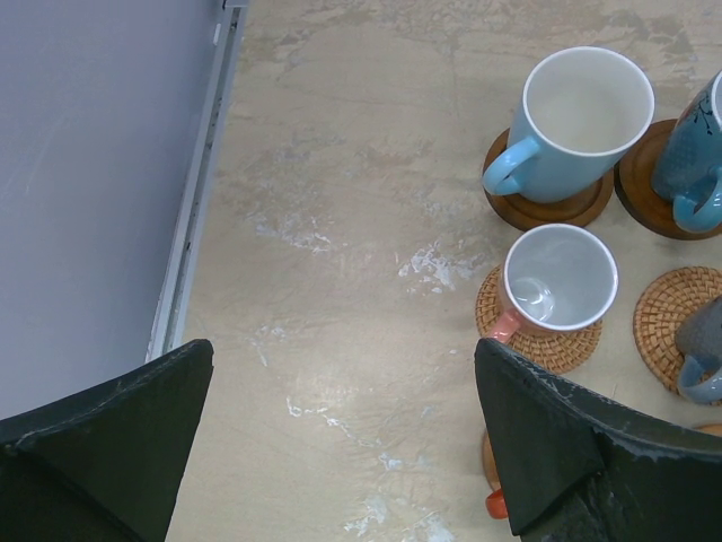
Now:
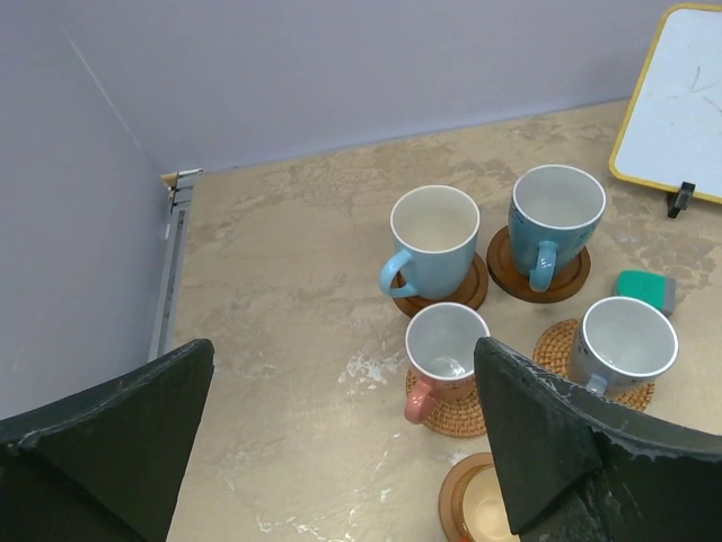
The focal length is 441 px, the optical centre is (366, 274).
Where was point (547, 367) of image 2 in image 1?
[652, 319]
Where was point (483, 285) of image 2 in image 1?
[603, 197]
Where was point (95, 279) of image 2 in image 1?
[125, 87]
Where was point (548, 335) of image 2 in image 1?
[666, 281]
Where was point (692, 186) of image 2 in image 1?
out of view
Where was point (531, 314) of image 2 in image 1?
[652, 248]
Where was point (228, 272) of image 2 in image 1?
[286, 107]
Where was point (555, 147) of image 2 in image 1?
out of view
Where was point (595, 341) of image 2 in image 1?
out of view
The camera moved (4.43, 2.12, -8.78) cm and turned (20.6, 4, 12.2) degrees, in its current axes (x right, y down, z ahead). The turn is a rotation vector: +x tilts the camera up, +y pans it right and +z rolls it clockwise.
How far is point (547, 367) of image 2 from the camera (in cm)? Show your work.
In image 1: (652, 319)
Lens distortion: small
Without the rotation = (652, 319) rotated by (-20.6, -4, -12.2) degrees = (651, 421)
Disparity in x = 651 - 547 = 104 px
Pixels from centre = 651 - 366 = 285 px
Depth = (focal length * move right - pixels from centre * move ahead) / disparity = (441 * 4.43 - 285 * (-8.78)) / 104 = (1953.63 - (-2502.3)) / 104 = 4455.93 / 104 = 42.8 cm
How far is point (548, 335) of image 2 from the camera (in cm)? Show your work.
In image 1: (666, 281)
Lens distortion: small
Without the rotation = (666, 281) rotated by (-20.6, -4, -12.2) degrees = (647, 379)
Disparity in x = 647 - 548 = 99 px
Pixels from centre = 647 - 366 = 281 px
Depth = (focal length * move right - pixels from centre * move ahead) / disparity = (441 * 4.43 - 281 * (-8.78)) / 99 = (1953.63 - (-2467.18)) / 99 = 4420.81 / 99 = 44.7 cm
